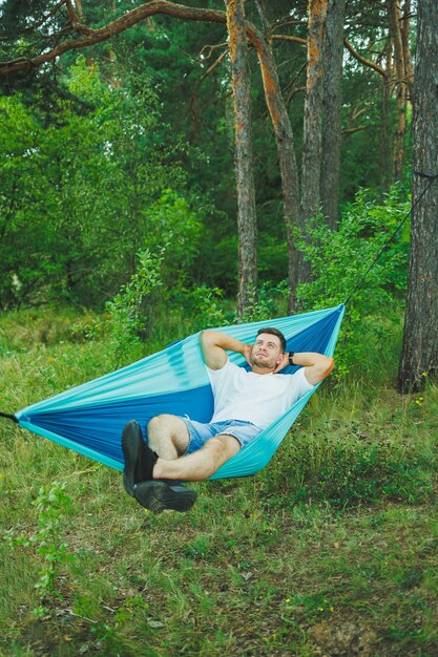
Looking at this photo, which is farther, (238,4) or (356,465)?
(238,4)

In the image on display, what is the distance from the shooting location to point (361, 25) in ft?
27.6

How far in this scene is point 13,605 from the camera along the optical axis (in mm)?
2711

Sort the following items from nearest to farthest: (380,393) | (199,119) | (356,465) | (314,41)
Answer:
(356,465) < (380,393) < (314,41) < (199,119)

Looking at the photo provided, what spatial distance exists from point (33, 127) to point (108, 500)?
17.5 ft

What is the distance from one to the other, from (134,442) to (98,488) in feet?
4.38

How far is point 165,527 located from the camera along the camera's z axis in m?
3.27

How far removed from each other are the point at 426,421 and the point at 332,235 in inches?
50.9

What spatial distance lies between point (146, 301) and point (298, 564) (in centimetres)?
382

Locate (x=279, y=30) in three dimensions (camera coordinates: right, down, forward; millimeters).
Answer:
(715, -3494, 7973)

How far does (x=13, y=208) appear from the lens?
7.78 meters

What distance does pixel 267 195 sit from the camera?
8.96 m

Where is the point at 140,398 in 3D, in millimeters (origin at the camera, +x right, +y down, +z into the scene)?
(-335, 297, 2891)

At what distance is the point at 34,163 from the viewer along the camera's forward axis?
7.72 meters

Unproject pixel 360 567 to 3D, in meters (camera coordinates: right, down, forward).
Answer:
(0.56, 0.94, 2.66)

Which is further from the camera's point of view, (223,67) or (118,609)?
(223,67)

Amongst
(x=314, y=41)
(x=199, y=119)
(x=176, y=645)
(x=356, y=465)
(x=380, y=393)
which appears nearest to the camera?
(x=176, y=645)

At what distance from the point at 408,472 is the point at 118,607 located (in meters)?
1.50

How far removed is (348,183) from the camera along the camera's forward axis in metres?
8.98

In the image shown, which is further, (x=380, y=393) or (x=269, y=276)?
(x=269, y=276)

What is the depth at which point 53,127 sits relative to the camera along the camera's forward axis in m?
7.59

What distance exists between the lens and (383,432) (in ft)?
12.4

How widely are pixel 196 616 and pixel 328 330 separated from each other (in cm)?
160
